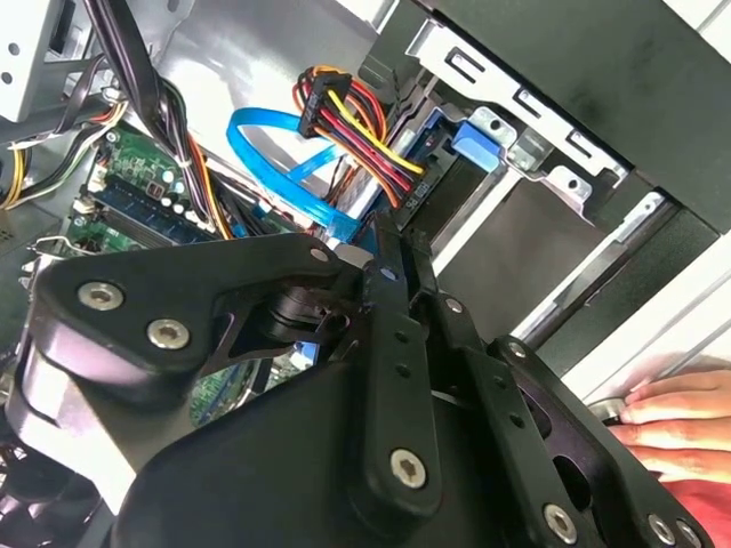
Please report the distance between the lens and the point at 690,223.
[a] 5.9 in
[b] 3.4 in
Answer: a
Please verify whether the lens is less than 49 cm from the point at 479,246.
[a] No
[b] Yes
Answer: b
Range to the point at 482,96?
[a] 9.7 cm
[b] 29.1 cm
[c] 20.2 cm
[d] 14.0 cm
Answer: d
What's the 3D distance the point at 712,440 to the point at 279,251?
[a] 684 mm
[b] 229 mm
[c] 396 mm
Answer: c
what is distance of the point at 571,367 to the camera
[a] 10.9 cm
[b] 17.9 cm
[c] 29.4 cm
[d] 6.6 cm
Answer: b
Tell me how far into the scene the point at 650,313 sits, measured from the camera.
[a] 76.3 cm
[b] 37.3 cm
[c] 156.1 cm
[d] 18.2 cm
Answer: b
